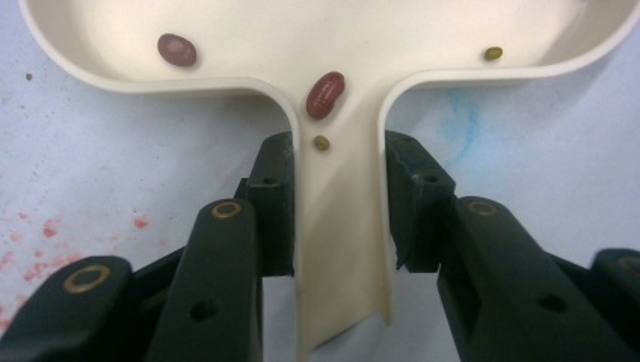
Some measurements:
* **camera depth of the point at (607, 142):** 4in
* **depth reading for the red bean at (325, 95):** 4in
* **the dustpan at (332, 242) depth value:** 4in
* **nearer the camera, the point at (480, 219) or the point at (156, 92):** The point at (480, 219)
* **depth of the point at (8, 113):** 4in
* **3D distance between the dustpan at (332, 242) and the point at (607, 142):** 4in
